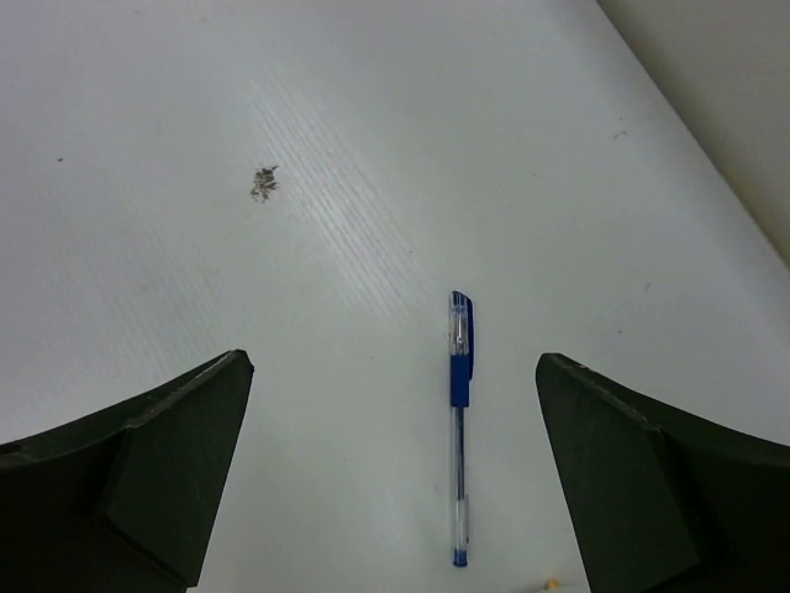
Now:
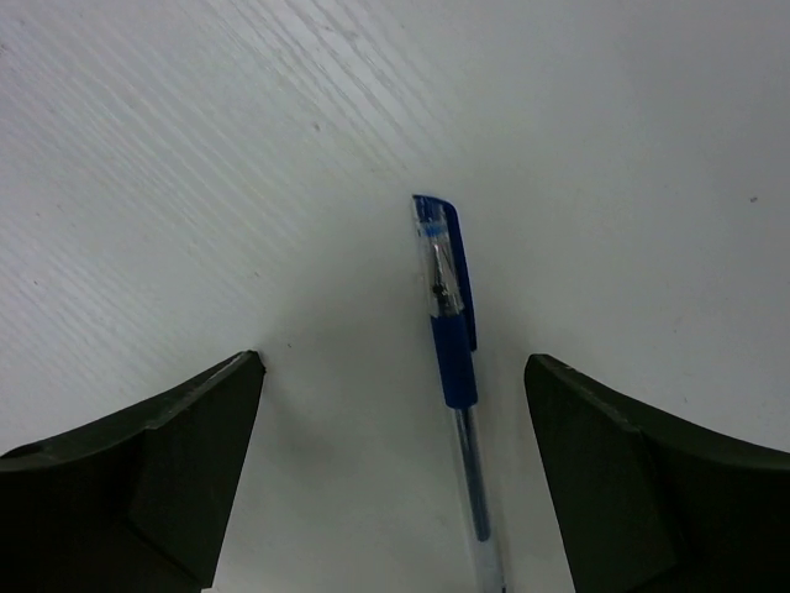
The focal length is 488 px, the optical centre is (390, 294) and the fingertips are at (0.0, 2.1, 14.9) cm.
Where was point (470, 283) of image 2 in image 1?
[473, 339]
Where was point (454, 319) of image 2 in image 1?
[463, 357]
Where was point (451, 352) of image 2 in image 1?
[458, 375]
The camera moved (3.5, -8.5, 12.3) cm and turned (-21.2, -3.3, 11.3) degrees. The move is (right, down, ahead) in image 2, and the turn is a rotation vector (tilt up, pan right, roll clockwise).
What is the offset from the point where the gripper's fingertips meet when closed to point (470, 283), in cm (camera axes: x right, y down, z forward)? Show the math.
Match in image 1: (473, 339)
Lens distortion: small
Without the rotation = (473, 339) rotated by (21.2, 3.3, -11.3) degrees = (496, 134)
Parallax in y = 134 - 283 = -149 px
Pixels from centre = 134 - 294 = -160 px
Depth = (focal length × move down - pixels from centre × move ahead) / parallax = (488 × (-8.5) - (-160) × 12.3) / (-149) = (-4148 - (-1968)) / (-149) = -2180 / (-149) = 14.6 cm
Right of the camera = (x - centre x) × depth / focal length = (470 - 390) × 14.6 / 488 = 2.4 cm
Down from the camera = (y - centre y) × depth / focal length = (283 - 294) × 14.6 / 488 = -0.3 cm
Offset = (right, down, depth) - fingertips = (2.4, -0.3, 14.6) - (0.0, 2.1, 14.9) = (2.4, -2.4, -0.3) cm
Is that point where the fingertips would close? no
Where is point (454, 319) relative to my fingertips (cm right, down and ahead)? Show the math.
Match in image 1: (463, 357)
Lens distortion: small
Without the rotation = (463, 357) rotated by (21.2, 3.3, -11.3) degrees = (488, 155)
Parallax in y = 155 - 319 = -164 px
Pixels from centre = 155 - 294 = -139 px
Depth = (focal length × move down - pixels from centre × move ahead) / parallax = (488 × (-8.5) - (-139) × 12.3) / (-164) = (-4148 - (-1709.7)) / (-164) = -2438.3 / (-164) = 14.9 cm
Right of the camera = (x - centre x) × depth / focal length = (454 - 390) × 14.9 / 488 = 2.0 cm
Down from the camera = (y - centre y) × depth / focal length = (319 - 294) × 14.9 / 488 = 0.8 cm
Offset = (right, down, depth) - fingertips = (2.0, 0.8, 14.9) - (0.0, 2.1, 14.9) = (2.0, -1.3, 0.0) cm
Is that point where the fingertips would close? maybe
